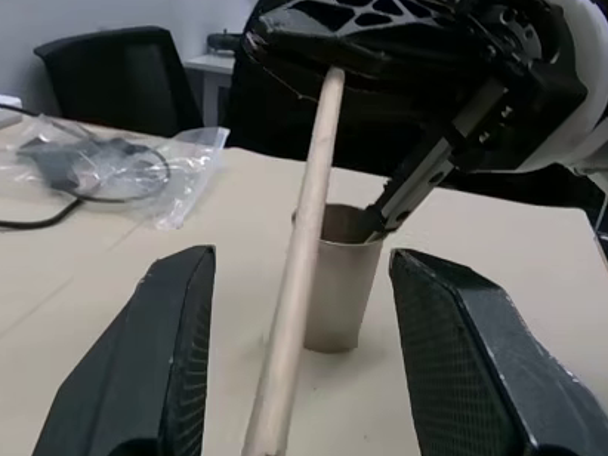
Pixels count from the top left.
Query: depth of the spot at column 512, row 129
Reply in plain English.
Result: The spot at column 512, row 129 appears at a camera distance of 7.9 inches.
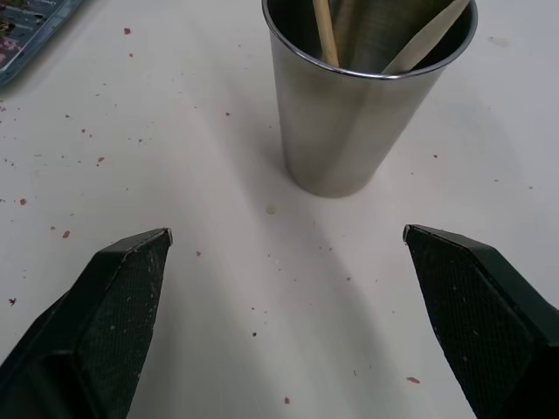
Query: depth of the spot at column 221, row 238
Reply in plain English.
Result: The spot at column 221, row 238 appears at a camera distance of 6.8 inches.
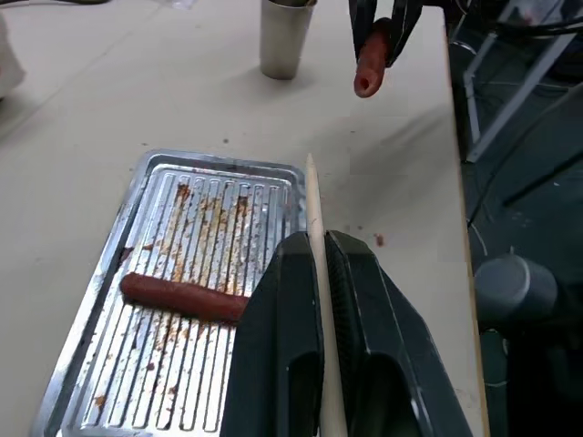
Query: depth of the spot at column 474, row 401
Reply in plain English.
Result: The spot at column 474, row 401 appears at a camera distance of 8.7 inches.
